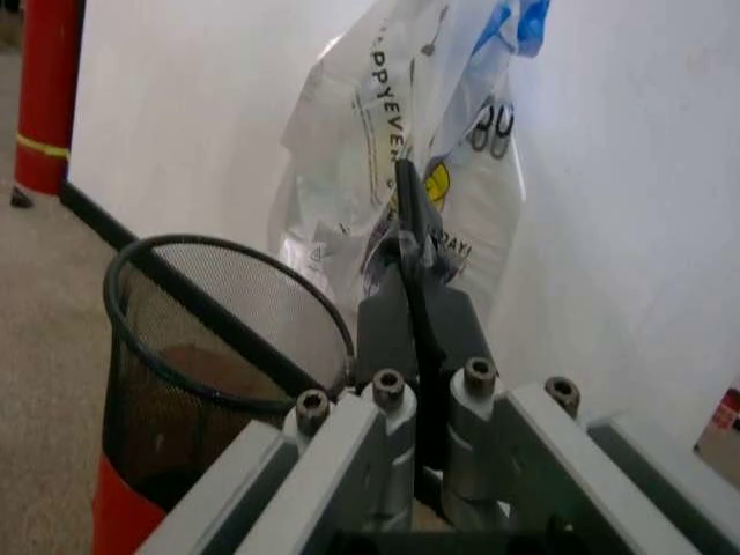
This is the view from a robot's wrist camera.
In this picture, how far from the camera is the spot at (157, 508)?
12.2 in
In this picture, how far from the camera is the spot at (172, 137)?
30.5 in
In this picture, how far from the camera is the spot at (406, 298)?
4.8 in
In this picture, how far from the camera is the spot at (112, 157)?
33.2 in
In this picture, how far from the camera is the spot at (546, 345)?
22.5 in
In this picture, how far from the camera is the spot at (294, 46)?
25.8 in
